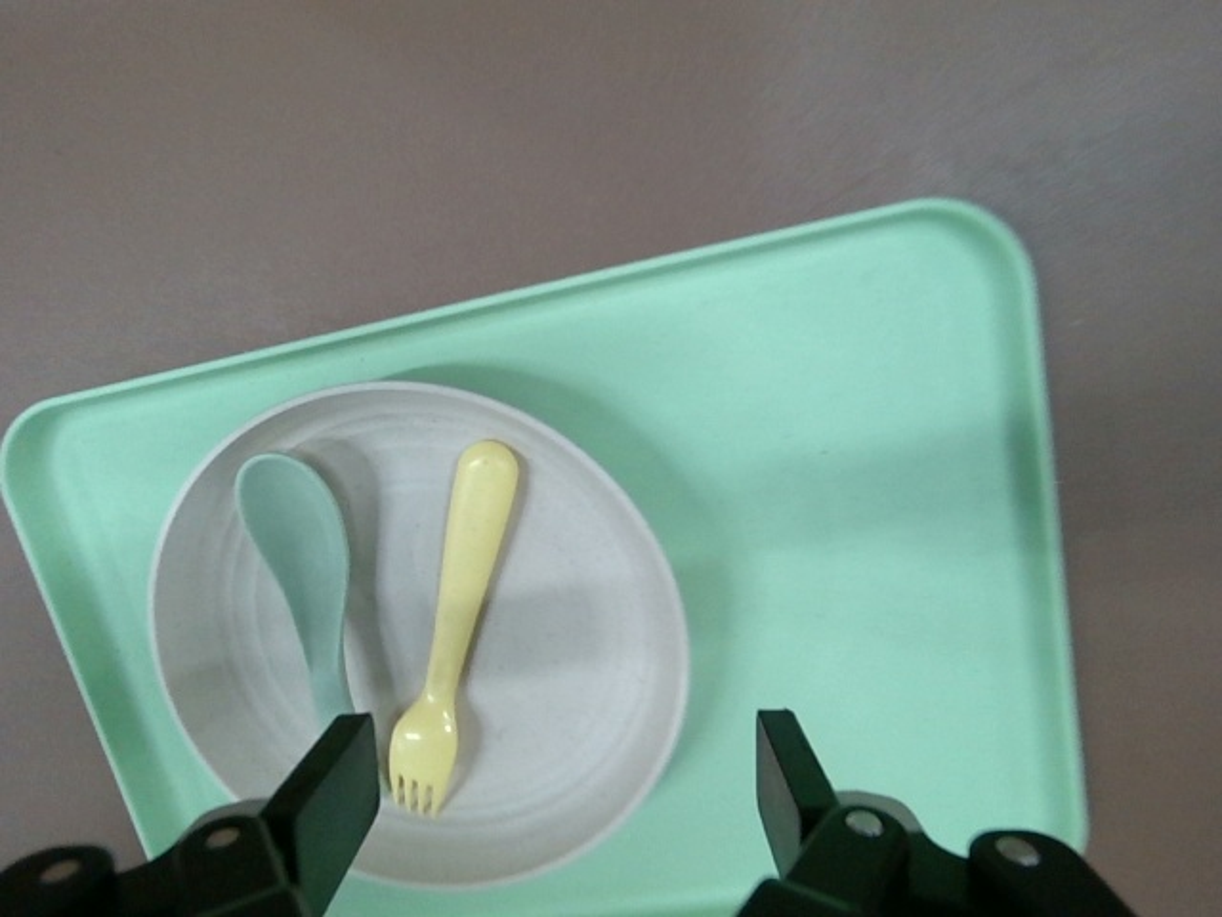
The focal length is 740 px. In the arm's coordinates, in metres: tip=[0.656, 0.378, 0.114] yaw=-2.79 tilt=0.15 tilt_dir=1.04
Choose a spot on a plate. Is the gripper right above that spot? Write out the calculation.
Plate: at (575, 688)
Spot straight below the gripper: (619, 558)
Offset right in the image ≈ -0.018 m
Offset up in the image ≈ -0.054 m
Image right, in the arm's axes = (cos(yaw), sin(yaw)) = (cos(-2.79), sin(-2.79)) = (-0.939, -0.344)
Image up, in the arm's axes = (-sin(yaw), cos(yaw)) = (0.344, -0.939)
Move = offset right · image right + offset up · image up = -0.018 · (-0.939, -0.344) + (-0.054) · (0.344, -0.939) = (-0.002, 0.057) m
Goal = tip + move = (0.656, 0.378) + (-0.002, 0.057) = (0.654, 0.435) m
Distance to move = √((-0.002)² + 0.057²) = 0.057 m
Lined up (within 0.02 m)? 0.057 ≥ 0.02, so no
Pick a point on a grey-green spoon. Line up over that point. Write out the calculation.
Grey-green spoon: at (287, 505)
Spot straight below the gripper: (619, 558)
Offset right in the image ≈ -0.121 m
Offset up in the image ≈ 0.021 m
Image right, in the arm's axes = (cos(yaw), sin(yaw)) = (cos(-2.79), sin(-2.79)) = (-0.939, -0.344)
Image up, in the arm's axes = (-sin(yaw), cos(yaw)) = (0.344, -0.939)
Move = offset right · image right + offset up · image up = -0.121 · (-0.939, -0.344) + 0.021 · (0.344, -0.939) = (0.121, 0.022) m
Goal = tip + move = (0.656, 0.378) + (0.121, 0.022) = (0.777, 0.400) m
Distance to move = √(0.121² + 0.022²) = 0.123 m
Lined up to begin with (within 0.02 m)? 0.123 ≥ 0.02, so no
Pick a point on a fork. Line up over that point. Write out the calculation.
Fork: at (485, 476)
Spot straight below the gripper: (619, 558)
Offset right in the image ≈ -0.047 m
Offset up in the image ≈ 0.032 m
Image right, in the arm's axes = (cos(yaw), sin(yaw)) = (cos(-2.79), sin(-2.79)) = (-0.939, -0.344)
Image up, in the arm's axes = (-sin(yaw), cos(yaw)) = (0.344, -0.939)
Move = offset right · image right + offset up · image up = -0.047 · (-0.939, -0.344) + 0.032 · (0.344, -0.939) = (0.055, -0.014) m
Goal = tip + move = (0.656, 0.378) + (0.055, -0.014) = (0.711, 0.364) m
Distance to move = √(0.055² + (-0.014)²) = 0.057 m
Lined up to begin with (within 0.02 m)? 0.057 ≥ 0.02, so no
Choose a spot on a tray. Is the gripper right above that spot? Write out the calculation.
Tray: at (812, 400)
Spot straight below the gripper: (619, 558)
Offset right in the image ≈ 0.068 m
Offset up in the image ≈ 0.058 m
Image right, in the arm's axes = (cos(yaw), sin(yaw)) = (cos(-2.79), sin(-2.79)) = (-0.939, -0.344)
Image up, in the arm's axes = (-sin(yaw), cos(yaw)) = (0.344, -0.939)
Move = offset right · image right + offset up · image up = 0.068 · (-0.939, -0.344) + 0.058 · (0.344, -0.939) = (-0.044, -0.078) m
Goal = tip + move = (0.656, 0.378) + (-0.044, -0.078) = (0.612, 0.300) m
Distance to move = √((-0.044)² + (-0.078)²) = 0.090 m
Lined up (within 0.02 m)? 0.090 ≥ 0.02, so no
